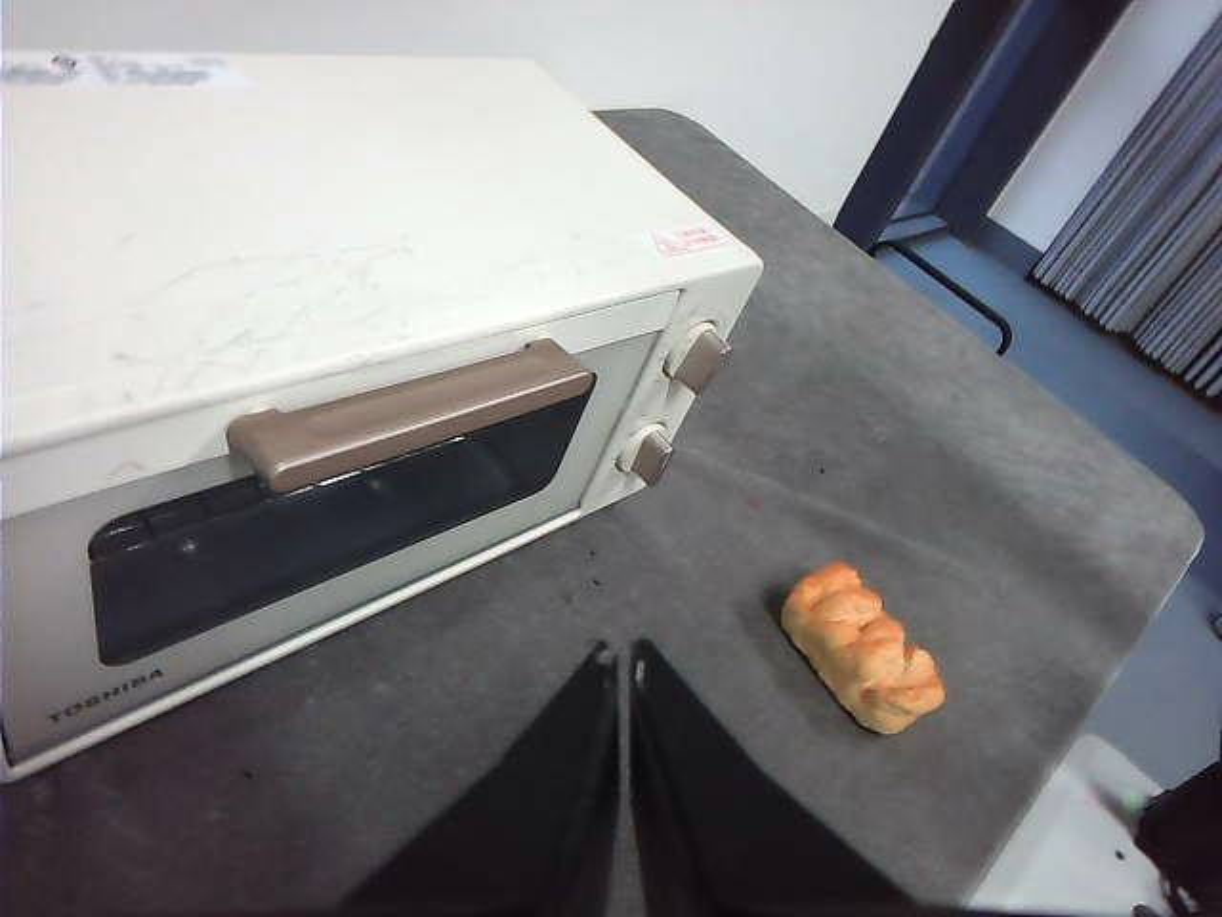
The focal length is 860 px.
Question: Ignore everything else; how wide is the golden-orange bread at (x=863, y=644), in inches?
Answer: approx. 2.3 inches

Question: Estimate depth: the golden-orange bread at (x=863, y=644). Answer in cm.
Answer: approx. 50.7 centimetres

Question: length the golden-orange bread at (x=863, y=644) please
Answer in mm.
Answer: approx. 105 millimetres

